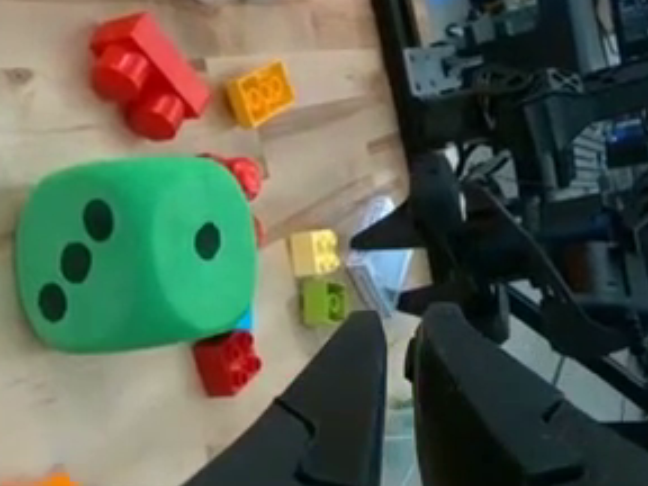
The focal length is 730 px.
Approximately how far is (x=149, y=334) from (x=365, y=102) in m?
0.45

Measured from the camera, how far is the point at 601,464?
62 mm

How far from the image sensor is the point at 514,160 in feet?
2.36

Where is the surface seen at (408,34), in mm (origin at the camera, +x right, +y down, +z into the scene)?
(90, -223, 770)

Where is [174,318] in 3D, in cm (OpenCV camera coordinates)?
(-5.9, 3.0, 29.2)

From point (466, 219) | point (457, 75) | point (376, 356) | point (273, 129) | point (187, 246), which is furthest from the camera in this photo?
point (457, 75)

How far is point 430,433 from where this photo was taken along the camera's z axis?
0.292 feet

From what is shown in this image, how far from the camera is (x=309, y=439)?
2.63 inches

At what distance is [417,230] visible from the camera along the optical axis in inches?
22.39

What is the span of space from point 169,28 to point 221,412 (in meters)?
0.23

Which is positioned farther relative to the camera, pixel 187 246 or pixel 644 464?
pixel 187 246

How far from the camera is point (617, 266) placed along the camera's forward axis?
51.3cm

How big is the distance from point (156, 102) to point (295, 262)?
187 millimetres

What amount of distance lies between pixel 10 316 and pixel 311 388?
0.27m

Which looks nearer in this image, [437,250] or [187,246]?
[187,246]

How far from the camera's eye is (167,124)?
389 millimetres

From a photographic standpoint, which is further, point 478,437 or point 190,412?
point 190,412

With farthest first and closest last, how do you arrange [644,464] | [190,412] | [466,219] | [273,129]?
[466,219] > [273,129] > [190,412] > [644,464]

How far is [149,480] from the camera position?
37.7 centimetres

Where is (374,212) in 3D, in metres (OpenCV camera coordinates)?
(0.047, -0.028, 0.671)

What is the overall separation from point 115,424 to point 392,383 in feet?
1.09

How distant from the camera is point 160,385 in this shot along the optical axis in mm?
394

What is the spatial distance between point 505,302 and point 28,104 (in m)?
0.44
